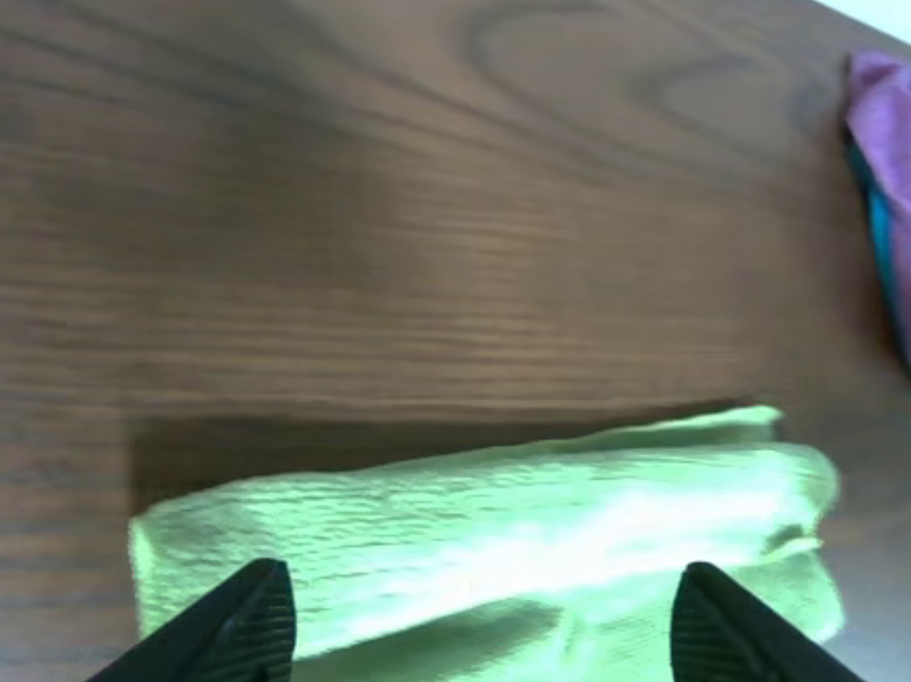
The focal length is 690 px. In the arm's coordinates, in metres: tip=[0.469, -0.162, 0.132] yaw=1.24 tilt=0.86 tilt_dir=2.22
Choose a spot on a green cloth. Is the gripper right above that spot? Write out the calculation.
Green cloth: at (487, 560)
Going straight down, the gripper lands at: (228, 546)
Gap right in the picture: about 0.070 m
Gap up in the picture: about -0.003 m
Picture right, in the arm's axes = (cos(yaw), sin(yaw)) = (cos(1.24), sin(1.24)) = (0.325, 0.946)
Picture up, in the arm's axes = (-sin(yaw), cos(yaw)) = (-0.946, 0.325)
Move = gap right * picture right + gap up * picture up = 0.070 * (0.325, 0.946) + (-0.003) * (-0.946, 0.325) = (0.026, 0.065) m
Target = tip + move = (0.469, -0.162) + (0.026, 0.065) = (0.495, -0.097) m
Distance to move = sqrt(0.026^2 + 0.065^2) = 0.070 m
Lined up (within 0.02 m)? 0.070 >= 0.02, so no
